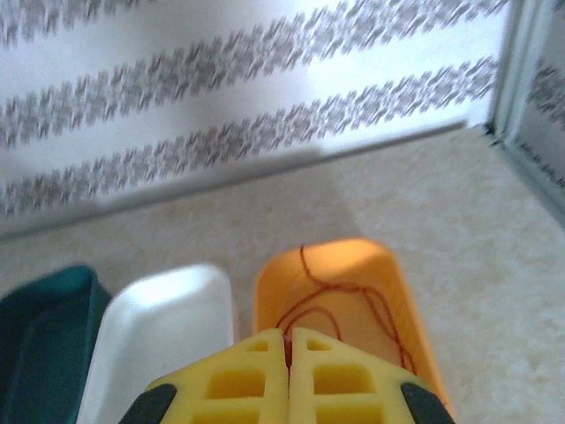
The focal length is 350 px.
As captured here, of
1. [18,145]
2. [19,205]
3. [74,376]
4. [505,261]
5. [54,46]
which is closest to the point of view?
[505,261]

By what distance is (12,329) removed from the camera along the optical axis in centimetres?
48.8

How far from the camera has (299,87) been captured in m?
0.546

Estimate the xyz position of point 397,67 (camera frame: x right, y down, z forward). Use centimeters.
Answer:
(17.8, -22.9, 53.4)

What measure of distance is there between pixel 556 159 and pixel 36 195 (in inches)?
34.84

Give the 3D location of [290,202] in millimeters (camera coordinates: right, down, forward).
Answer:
(13, -21, 570)

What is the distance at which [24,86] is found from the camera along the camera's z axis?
0.509 meters

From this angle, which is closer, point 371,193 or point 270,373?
point 270,373

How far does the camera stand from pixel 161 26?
470 millimetres

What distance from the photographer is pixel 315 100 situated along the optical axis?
56.3cm

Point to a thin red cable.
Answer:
(303, 265)

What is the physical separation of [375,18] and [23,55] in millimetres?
495

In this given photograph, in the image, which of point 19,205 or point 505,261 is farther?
point 19,205

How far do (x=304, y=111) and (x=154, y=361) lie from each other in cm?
43.0

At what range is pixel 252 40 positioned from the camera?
0.491 meters

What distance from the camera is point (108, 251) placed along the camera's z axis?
1.957ft

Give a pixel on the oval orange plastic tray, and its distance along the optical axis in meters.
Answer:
(362, 261), 0.421 meters

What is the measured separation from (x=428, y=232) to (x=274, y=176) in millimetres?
280

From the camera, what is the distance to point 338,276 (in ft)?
1.452
